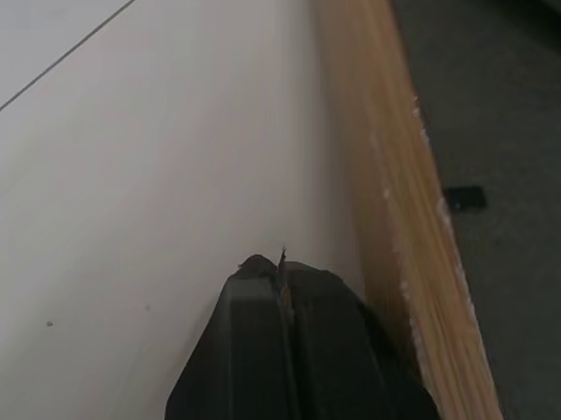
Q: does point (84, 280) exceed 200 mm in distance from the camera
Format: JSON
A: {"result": false}
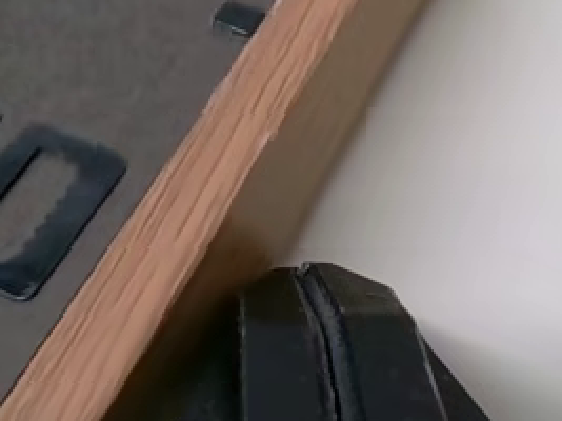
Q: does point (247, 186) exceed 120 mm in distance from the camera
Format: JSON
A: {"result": false}
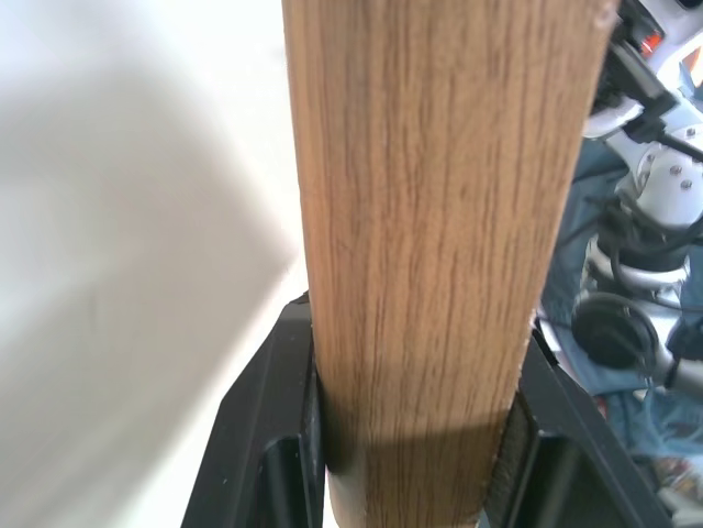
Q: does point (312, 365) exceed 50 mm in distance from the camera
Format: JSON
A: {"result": true}
